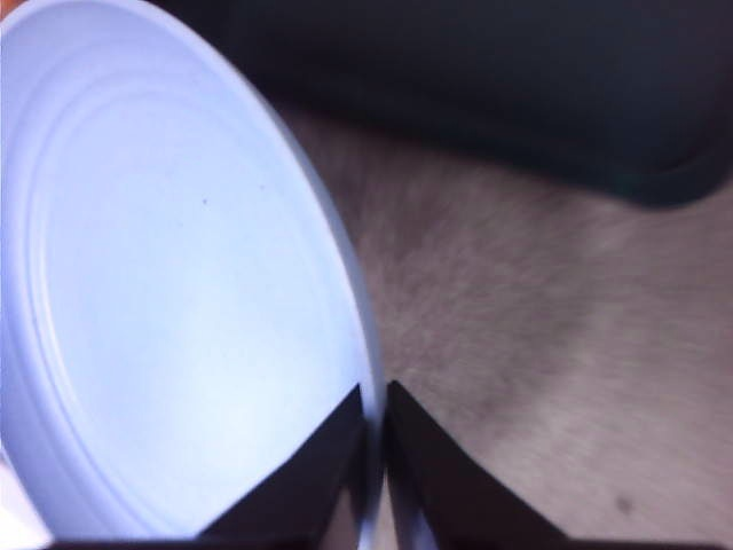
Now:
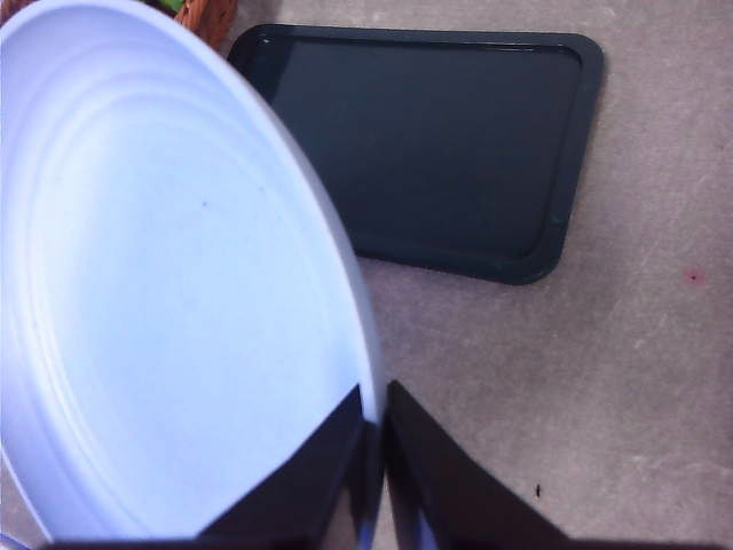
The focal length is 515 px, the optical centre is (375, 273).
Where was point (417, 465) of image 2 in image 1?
on the gripper
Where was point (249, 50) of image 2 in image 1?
out of view
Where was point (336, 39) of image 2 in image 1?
out of view
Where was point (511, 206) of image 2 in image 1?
[665, 74]
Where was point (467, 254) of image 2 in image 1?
[576, 154]
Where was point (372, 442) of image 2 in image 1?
on the gripper
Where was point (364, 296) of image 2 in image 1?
moved
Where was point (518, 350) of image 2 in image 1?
[634, 313]
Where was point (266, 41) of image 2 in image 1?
out of view
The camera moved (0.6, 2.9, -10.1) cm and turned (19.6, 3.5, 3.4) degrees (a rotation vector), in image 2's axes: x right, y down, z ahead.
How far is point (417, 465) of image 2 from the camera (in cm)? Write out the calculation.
In image 1: it moves with the camera, so can't triangulate
Estimated depth ≈ 8.2 cm
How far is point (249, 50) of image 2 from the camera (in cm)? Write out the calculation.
In image 1: out of view, so can't triangulate
Estimated depth ≈ 38.9 cm
